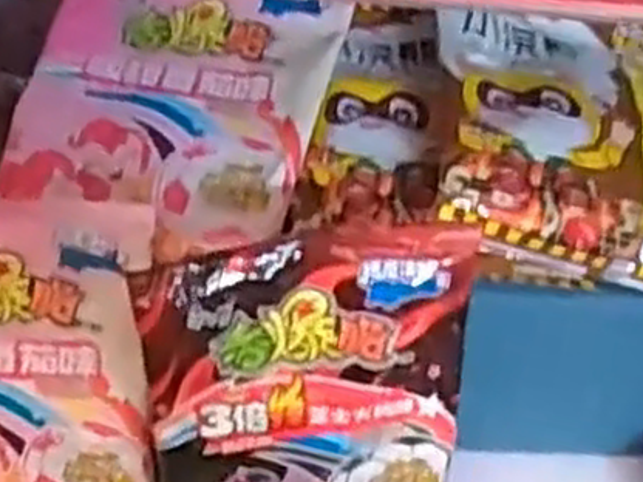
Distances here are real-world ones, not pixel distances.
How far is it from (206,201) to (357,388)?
9.7cm

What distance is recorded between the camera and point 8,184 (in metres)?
0.482

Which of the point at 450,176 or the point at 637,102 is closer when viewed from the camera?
the point at 450,176

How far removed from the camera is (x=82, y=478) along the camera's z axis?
498mm

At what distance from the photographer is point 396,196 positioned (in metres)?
0.472

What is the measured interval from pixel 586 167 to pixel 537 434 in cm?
17.2

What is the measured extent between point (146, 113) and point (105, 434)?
137mm

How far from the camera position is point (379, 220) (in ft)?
1.527

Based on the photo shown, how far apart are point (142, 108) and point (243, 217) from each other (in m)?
0.075

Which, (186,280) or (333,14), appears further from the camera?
(333,14)

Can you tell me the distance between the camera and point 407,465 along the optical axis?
492 mm

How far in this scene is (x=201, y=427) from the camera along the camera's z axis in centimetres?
46.3

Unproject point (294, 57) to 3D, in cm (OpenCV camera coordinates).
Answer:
(-1.2, -7.9, 51.6)

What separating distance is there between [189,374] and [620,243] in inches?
6.80

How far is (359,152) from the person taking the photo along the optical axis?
0.492 meters

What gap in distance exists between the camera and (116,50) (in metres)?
0.529

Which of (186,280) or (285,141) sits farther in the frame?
(285,141)

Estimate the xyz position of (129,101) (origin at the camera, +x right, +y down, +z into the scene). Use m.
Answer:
(-0.083, -0.060, 0.512)

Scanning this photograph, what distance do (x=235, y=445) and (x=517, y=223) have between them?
0.460ft

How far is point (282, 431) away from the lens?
46.7 cm

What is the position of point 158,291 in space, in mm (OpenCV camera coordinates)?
(-60, 18, 436)
